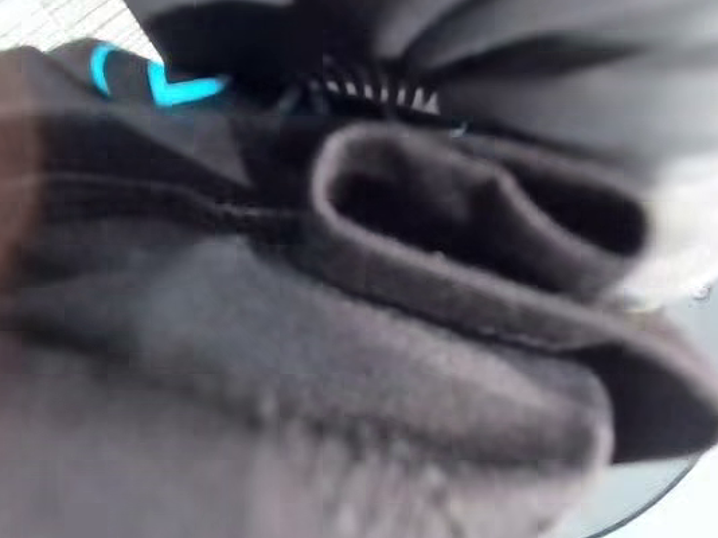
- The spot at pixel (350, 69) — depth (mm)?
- 88 mm
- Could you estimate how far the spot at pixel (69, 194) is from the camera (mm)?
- 79 mm
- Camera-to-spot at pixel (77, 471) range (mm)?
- 40 mm
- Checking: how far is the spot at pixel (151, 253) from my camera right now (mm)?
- 65 mm
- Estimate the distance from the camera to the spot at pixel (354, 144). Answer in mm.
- 70 mm
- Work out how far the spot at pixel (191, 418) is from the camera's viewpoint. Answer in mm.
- 44 mm
